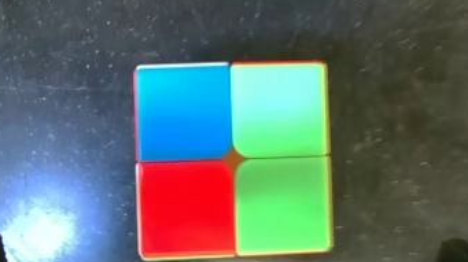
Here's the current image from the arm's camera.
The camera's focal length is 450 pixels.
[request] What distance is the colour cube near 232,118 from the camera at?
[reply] 4.4 inches.
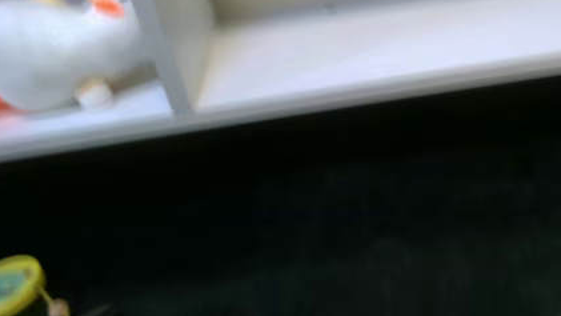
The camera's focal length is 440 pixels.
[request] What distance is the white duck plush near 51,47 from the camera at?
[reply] 10.7 inches.
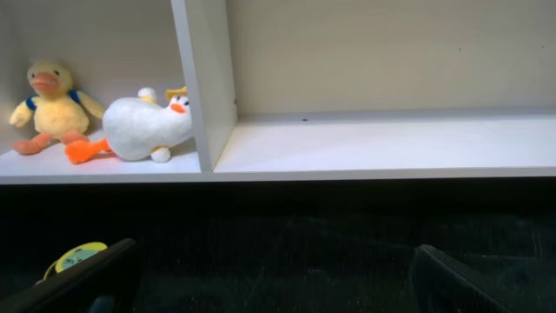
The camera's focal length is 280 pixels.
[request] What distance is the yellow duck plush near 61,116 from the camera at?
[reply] 15.8 inches.
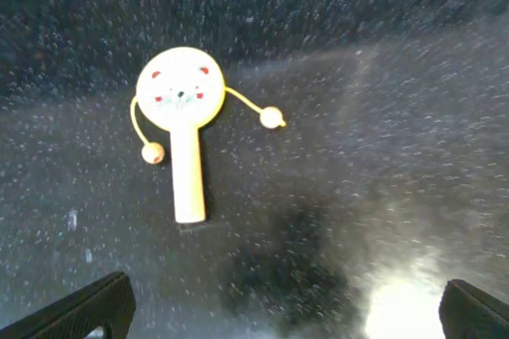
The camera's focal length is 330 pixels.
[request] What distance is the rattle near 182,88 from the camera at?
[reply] 7.7 inches.
